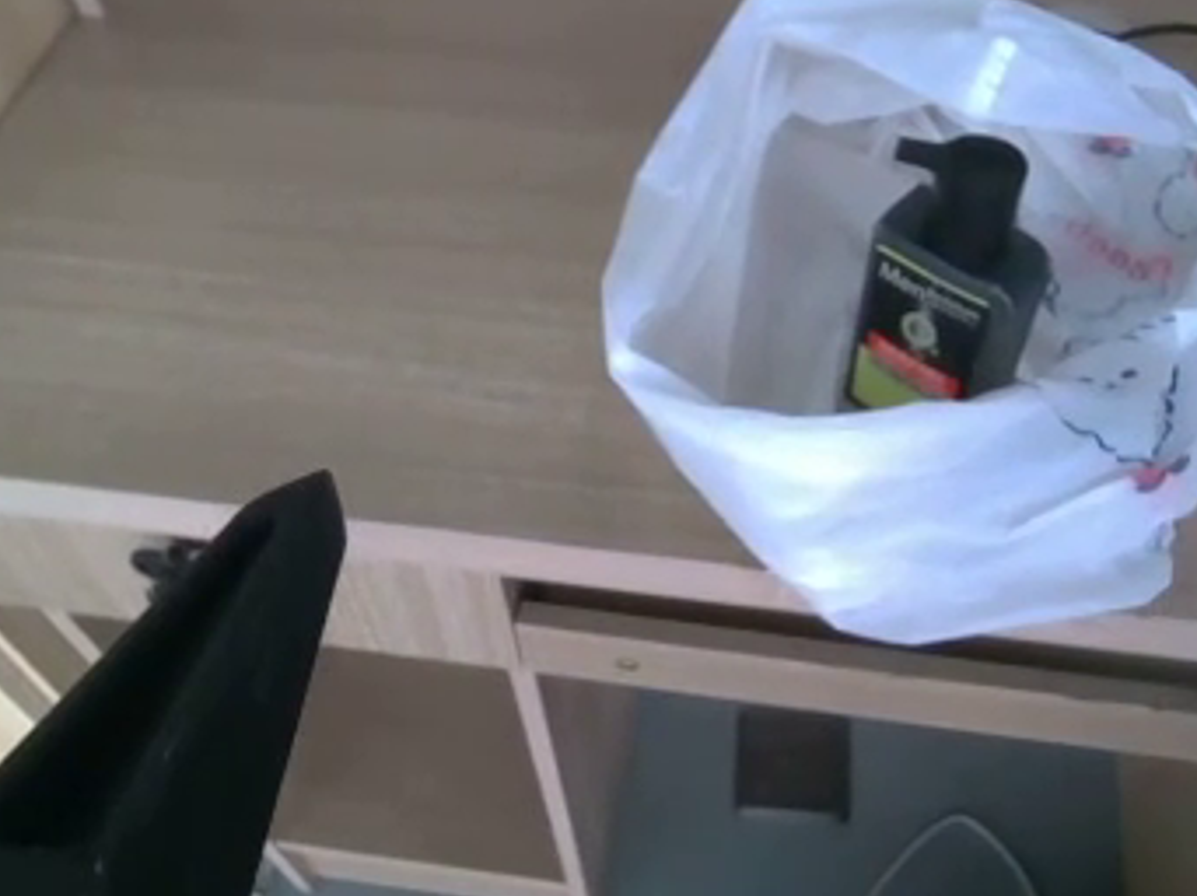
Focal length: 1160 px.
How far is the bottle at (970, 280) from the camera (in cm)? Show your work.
Real size ≈ 6.7 cm
Edge pixels: (870, 263), (1050, 294)
Apparent size = √((1050 - 870)² + (294 - 263)²) = 183 px
Depth = focal length · real size / apparent size = 1160 · 6.7 / 183 = 42.5 cm
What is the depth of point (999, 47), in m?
0.467
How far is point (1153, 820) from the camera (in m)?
1.035
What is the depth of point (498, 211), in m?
0.581
